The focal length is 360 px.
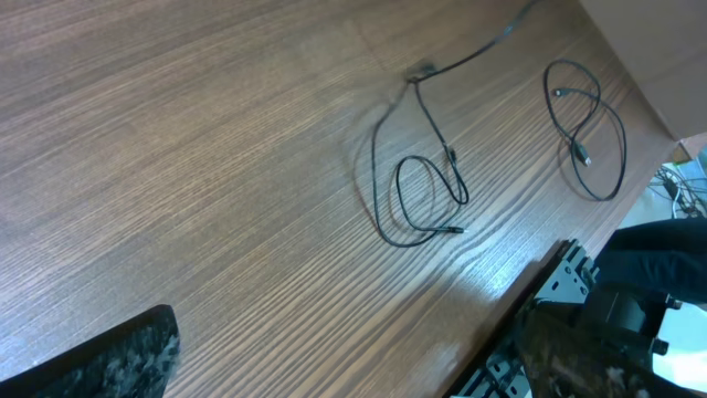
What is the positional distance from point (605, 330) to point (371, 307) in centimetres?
23.4

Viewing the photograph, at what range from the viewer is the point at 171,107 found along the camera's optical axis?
0.384 m

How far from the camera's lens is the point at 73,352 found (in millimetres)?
66

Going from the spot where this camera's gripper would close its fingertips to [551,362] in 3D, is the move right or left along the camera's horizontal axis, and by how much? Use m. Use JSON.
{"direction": "right", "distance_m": 0.046}

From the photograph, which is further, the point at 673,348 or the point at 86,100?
the point at 86,100

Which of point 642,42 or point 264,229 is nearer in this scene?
point 264,229

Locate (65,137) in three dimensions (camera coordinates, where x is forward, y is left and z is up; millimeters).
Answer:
(344, 280, 60)

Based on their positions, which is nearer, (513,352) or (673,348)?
(673,348)

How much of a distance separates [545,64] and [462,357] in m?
0.504

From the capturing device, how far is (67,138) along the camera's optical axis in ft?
1.129

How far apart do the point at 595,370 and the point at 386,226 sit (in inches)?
14.76

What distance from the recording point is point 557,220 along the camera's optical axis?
0.546 meters

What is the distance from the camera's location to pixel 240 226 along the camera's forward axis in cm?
38.3

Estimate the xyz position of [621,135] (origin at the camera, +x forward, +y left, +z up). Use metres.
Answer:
(0.648, -0.488, 0.117)

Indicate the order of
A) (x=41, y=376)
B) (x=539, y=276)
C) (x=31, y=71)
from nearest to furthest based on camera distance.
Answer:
(x=41, y=376)
(x=31, y=71)
(x=539, y=276)

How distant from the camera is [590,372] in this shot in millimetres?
69

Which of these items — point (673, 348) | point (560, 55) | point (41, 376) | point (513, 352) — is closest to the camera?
point (41, 376)

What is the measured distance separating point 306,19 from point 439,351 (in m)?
0.452

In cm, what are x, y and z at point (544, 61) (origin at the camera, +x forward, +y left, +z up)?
(61.7, -32.9, 24.0)

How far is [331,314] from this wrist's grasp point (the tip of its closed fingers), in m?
0.316

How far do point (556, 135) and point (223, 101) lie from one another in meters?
0.514

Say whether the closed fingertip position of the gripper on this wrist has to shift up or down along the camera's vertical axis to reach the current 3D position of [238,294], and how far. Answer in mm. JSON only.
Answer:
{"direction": "down", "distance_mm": 64}

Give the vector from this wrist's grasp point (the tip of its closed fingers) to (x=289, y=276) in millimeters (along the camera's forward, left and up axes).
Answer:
(294, 69, -50)

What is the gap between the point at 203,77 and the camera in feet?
1.323

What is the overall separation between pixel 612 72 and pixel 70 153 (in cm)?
86.6

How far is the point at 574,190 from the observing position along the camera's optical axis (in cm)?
57.4

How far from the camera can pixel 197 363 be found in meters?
0.342
